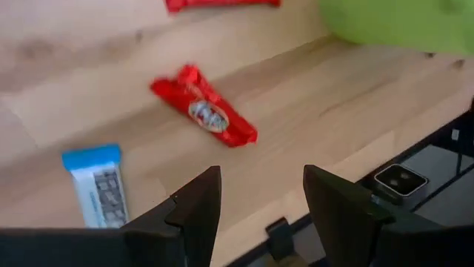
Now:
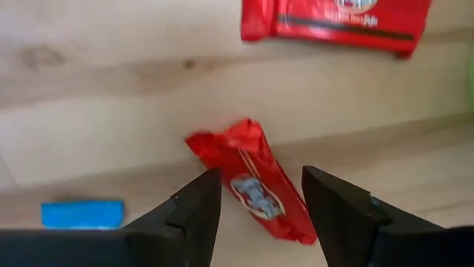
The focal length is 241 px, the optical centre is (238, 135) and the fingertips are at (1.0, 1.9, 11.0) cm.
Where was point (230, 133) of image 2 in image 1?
[179, 76]
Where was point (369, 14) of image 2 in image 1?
out of view
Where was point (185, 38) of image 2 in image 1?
[131, 18]
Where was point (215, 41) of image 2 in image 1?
[151, 16]
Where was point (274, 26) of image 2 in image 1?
out of view
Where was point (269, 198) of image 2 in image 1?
[216, 114]
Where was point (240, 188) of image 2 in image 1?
[195, 112]
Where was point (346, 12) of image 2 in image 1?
out of view
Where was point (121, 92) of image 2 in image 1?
[99, 63]
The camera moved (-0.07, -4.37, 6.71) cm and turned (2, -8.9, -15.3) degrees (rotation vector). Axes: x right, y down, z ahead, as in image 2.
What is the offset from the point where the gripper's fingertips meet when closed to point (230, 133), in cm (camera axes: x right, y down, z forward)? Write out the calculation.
Same point in image 1: (179, 76)
Lens distortion: small
Without the rotation = (179, 76) rotated by (-2, 8.9, 15.3) degrees = (233, 78)
Shift in y = 78 - 133 = -55 px
Pixels from centre = 78 - 135 = -57 px
Depth = (focal length * move down - pixels from centre * move ahead) / shift = (241 * (-4.37) - (-57) * 6.71) / (-55) = (-1053.17 - (-382.47)) / (-55) = -670.7 / (-55) = 12.2 cm
Right of the camera = (x - centre x) * depth / focal length = (230 - 238) * 12.2 / 241 = -0.4 cm
Down from the camera = (y - centre y) * depth / focal length = (133 - 135) * 12.2 / 241 = -0.1 cm
From the fingertips = (right, down, depth) - fingertips = (-0.4, -0.1, 12.2) - (1.0, 1.9, 11.0) = (-1.4, -2.0, 1.2) cm
Would the fingertips close on that exact spot? no
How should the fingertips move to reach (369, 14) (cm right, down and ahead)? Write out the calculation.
Same point in image 1: out of view, so can't triangulate
Depth ≈ 10.4 cm
Right of the camera = (x - centre x) * depth / focal length = (369 - 238) * 10.4 / 241 = 5.7 cm
Down from the camera = (y - centre y) * depth / focal length = (14 - 135) * 10.4 / 241 = -5.2 cm
From the fingertips = (right, down, depth) - fingertips = (5.7, -5.2, 10.4) - (1.0, 1.9, 11.0) = (4.7, -7.1, -0.6) cm
Would the fingertips close on that exact spot? no
